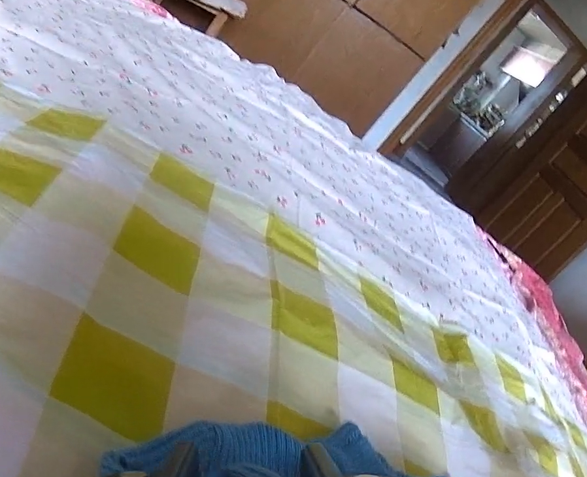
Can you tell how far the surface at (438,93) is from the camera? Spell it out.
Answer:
two hundred seventy-three centimetres
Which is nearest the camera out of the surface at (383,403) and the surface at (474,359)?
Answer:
the surface at (383,403)
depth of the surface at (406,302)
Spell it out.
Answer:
fifty-two centimetres
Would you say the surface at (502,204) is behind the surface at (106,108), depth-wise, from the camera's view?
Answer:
yes
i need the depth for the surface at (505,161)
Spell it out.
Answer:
three hundred twenty-four centimetres
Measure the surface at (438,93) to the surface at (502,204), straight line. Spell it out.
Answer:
eighty-one centimetres
